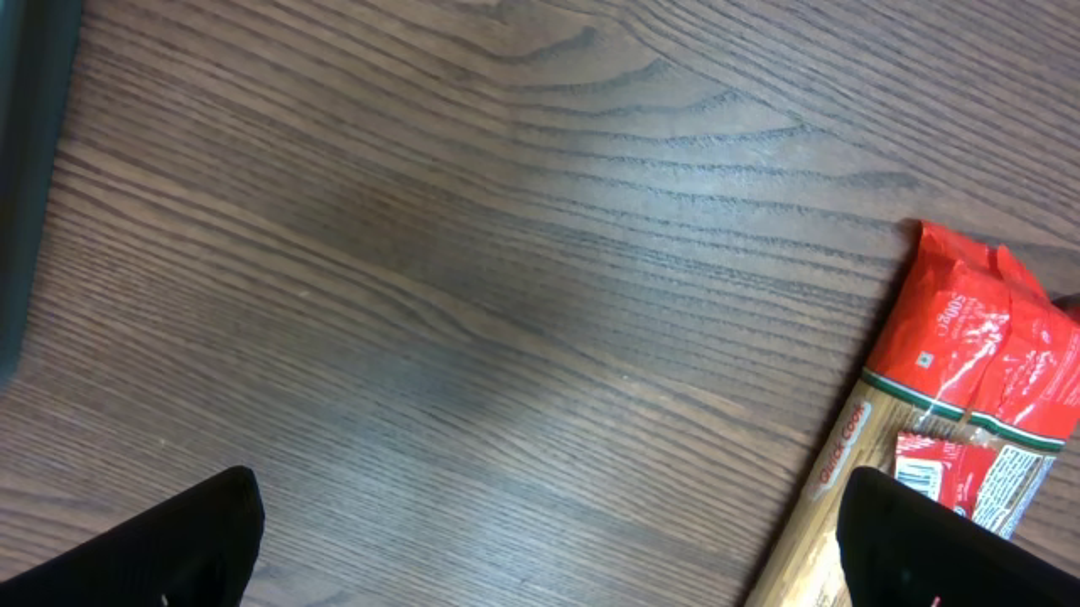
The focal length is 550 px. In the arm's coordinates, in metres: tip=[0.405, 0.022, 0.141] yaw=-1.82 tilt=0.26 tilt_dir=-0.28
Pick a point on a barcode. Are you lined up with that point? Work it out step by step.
Barcode: pixel (917, 471)
Going straight down, the gripper lands at: (538, 317)
Error right in the image ~ 0.150 m
Error up in the image ~ -0.053 m
Image right, in the arm's axes = (cos(yaw), sin(yaw)) = (cos(-1.82), sin(-1.82)) = (-0.247, -0.969)
Image up, in the arm's axes = (-sin(yaw), cos(yaw)) = (0.969, -0.247)
Move = error right * image right + error up * image up = 0.150 * (-0.247, -0.969) + (-0.053) * (0.969, -0.247) = (-0.088, -0.132) m
Target = tip + move = (0.405, 0.022) + (-0.088, -0.132) = (0.317, -0.110) m
Length of the move = sqrt((-0.088)**2 + (-0.132)**2) = 0.159 m
Lined up (within 0.02 m)? 0.159 >= 0.02, so no
